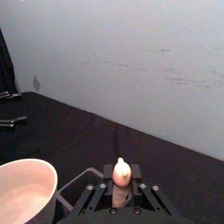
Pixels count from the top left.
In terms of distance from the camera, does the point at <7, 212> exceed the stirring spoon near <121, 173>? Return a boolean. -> true
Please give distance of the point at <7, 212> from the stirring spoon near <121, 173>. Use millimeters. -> 250 millimeters
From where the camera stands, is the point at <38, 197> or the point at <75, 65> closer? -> the point at <38, 197>
